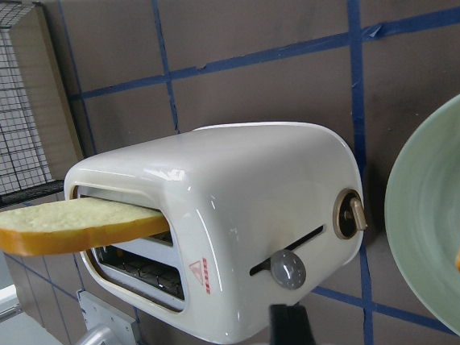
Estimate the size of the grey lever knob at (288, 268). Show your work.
Actual span ≈ 2.5 cm
Endpoints: (288, 250), (288, 288)
Span in the image = 288 - 250 = 38 px
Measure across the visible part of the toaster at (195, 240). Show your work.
Actual span ≈ 26.7 cm
Endpoints: (87, 268), (360, 199)
Span in the image = sqrt((360 - 87)^2 + (268 - 199)^2) = 282 px
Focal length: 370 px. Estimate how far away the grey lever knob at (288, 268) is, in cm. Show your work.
Depth = focal length * actual span / span in the image = 370 * 2.5 / 38 = 24.3 cm
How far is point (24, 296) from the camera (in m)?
1.006
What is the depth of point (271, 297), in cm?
26.0
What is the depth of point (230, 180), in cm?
24.7
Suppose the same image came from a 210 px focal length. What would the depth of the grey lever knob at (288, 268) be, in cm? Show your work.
Depth = focal length * actual span / span in the image = 210 * 2.5 / 38 = 13.8 cm
